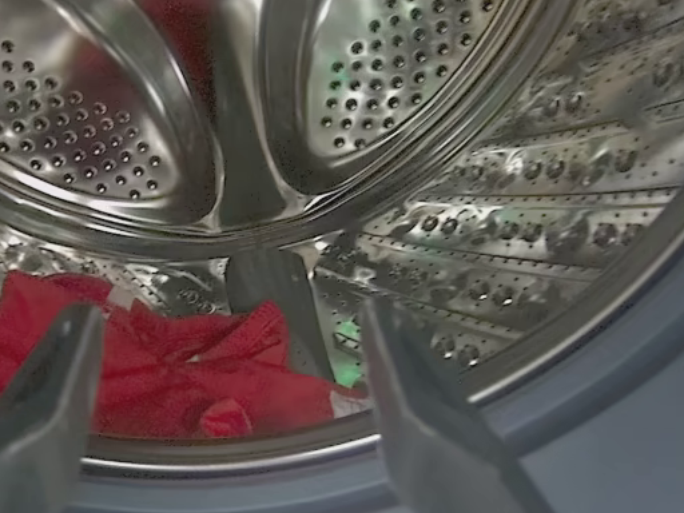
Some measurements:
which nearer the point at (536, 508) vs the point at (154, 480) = The point at (536, 508)
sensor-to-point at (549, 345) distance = 25.4 centimetres
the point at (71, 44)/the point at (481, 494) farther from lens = The point at (71, 44)
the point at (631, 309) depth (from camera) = 23.6 centimetres
